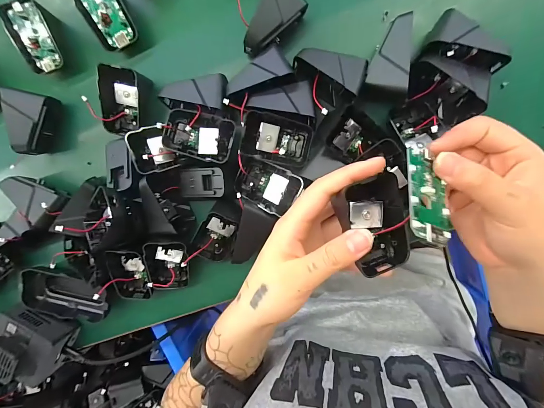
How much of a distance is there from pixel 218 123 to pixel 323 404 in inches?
10.15

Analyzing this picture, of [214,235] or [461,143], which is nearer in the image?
[461,143]

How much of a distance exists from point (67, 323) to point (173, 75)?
33.8cm

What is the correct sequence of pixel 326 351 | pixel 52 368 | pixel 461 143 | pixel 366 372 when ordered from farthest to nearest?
pixel 52 368 → pixel 326 351 → pixel 366 372 → pixel 461 143

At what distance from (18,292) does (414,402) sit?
43.3 centimetres

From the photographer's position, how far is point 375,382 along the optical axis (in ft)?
0.719

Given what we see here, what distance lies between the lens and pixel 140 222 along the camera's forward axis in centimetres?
29.2

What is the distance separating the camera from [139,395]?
396 mm

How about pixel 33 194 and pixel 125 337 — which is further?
pixel 125 337

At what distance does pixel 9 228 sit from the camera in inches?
12.42

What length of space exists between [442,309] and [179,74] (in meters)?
0.448

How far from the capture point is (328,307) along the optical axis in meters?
0.312

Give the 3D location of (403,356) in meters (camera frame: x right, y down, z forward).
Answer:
(0.116, 0.135, 0.245)

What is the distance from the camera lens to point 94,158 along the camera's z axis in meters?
0.363

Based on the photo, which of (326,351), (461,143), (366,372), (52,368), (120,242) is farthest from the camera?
(52,368)

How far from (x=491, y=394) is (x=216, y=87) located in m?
0.337

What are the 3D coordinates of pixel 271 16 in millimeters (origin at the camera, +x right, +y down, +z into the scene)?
(0, -167, 247)

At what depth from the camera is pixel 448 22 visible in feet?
0.772

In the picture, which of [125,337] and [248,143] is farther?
[125,337]

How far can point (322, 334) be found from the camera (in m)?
0.288

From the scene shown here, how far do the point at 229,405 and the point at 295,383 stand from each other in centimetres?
5.6

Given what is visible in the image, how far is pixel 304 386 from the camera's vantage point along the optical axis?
21.8 cm

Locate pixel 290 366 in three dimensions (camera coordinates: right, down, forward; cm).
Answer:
(1.6, 14.4, 24.4)
